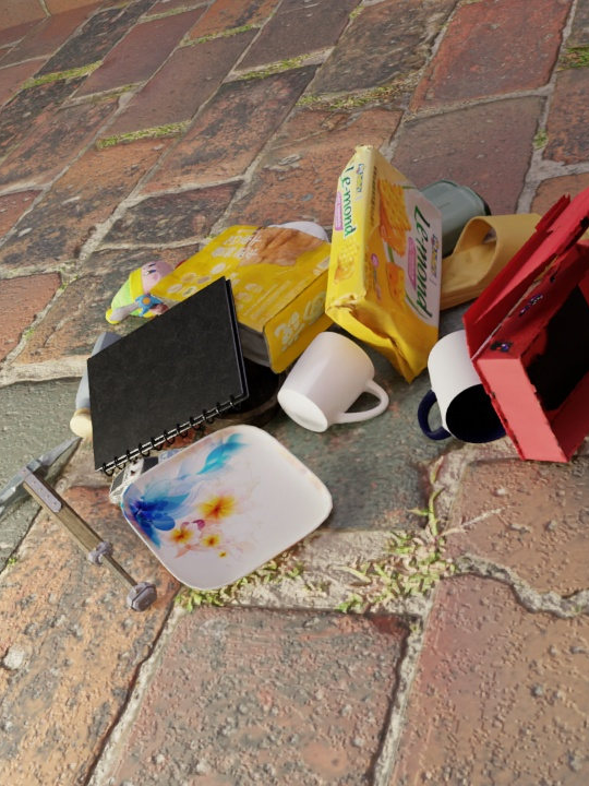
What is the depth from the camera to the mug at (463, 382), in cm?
104.8
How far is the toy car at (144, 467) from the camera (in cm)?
114.3
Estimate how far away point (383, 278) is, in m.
1.12
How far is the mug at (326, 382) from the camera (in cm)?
113.1
